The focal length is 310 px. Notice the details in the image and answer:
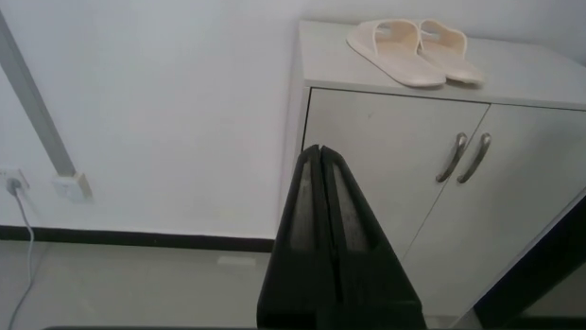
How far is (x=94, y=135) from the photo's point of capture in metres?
0.796

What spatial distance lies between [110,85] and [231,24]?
0.330 metres

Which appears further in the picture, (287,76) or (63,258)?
(63,258)

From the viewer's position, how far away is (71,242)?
3.403 ft

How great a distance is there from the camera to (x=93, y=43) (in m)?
0.660

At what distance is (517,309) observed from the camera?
92.5 cm

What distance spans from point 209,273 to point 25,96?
0.713 m

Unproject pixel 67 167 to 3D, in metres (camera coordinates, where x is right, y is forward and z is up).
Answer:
(-0.637, 0.844, -0.008)

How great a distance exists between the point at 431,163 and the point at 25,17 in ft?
2.806

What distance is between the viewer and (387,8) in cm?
65.4

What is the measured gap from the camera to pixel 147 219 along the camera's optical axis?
0.999 m

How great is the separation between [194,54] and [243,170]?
13.54 inches

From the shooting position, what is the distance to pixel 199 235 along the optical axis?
3.443 feet

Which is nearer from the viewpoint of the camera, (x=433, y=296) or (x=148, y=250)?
(x=433, y=296)

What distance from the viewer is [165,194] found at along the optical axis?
0.933 m

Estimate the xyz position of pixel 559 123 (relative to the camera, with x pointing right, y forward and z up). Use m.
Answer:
(0.429, 0.482, 0.067)

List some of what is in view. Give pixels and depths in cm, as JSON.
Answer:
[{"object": "shut cabinet", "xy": [372, 184], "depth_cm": 53.6}]

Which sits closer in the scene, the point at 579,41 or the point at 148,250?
the point at 579,41
